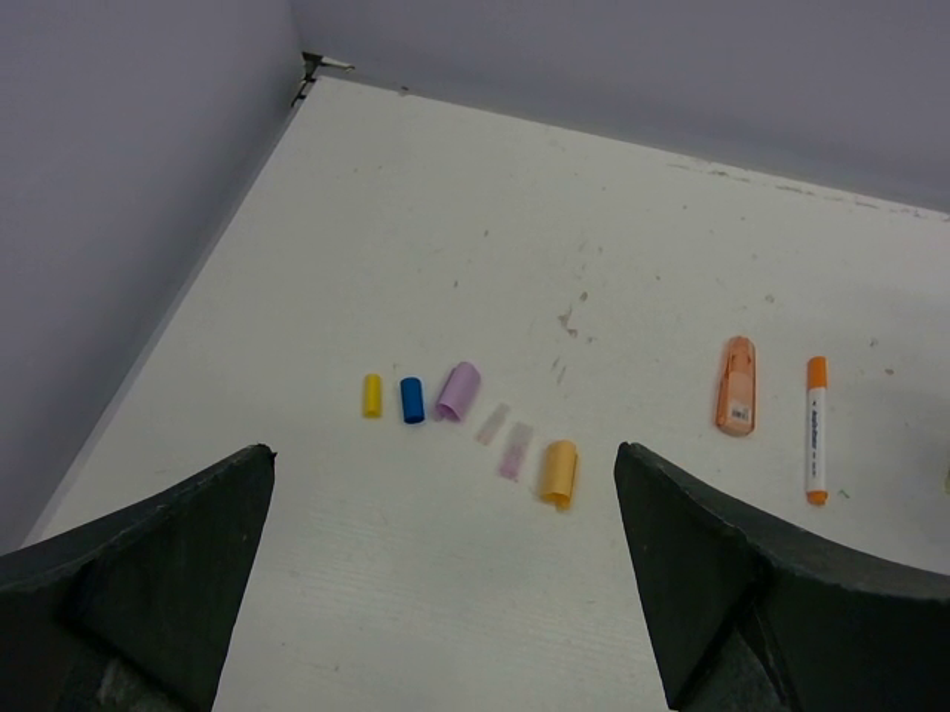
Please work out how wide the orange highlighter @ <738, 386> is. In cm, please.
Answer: about 2.8 cm
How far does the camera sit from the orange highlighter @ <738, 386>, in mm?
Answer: about 435 mm
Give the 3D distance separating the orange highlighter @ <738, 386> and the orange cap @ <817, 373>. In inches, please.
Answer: about 2.9 in
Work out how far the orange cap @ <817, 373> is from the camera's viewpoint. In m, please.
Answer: about 0.453 m
